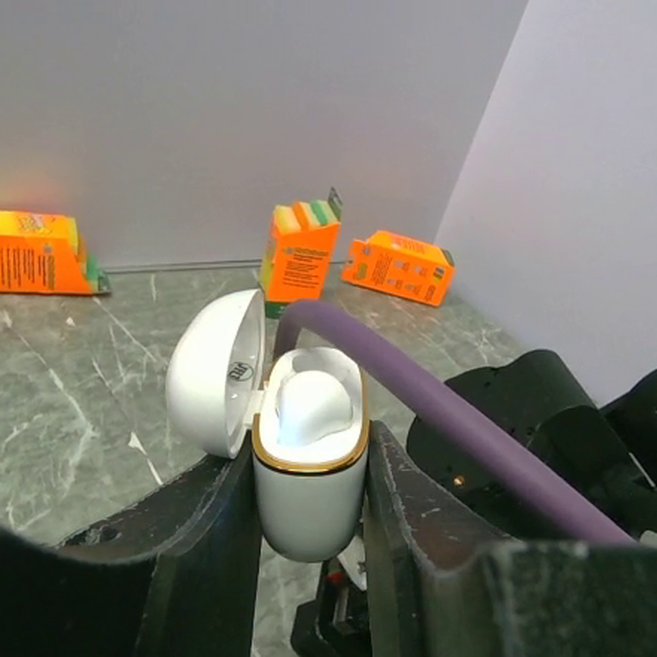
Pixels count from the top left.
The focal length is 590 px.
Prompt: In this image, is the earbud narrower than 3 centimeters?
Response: Yes.

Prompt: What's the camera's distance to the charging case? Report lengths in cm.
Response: Approx. 10.1 centimeters.

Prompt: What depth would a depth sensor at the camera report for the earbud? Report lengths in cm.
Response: Approx. 10.6 centimeters.

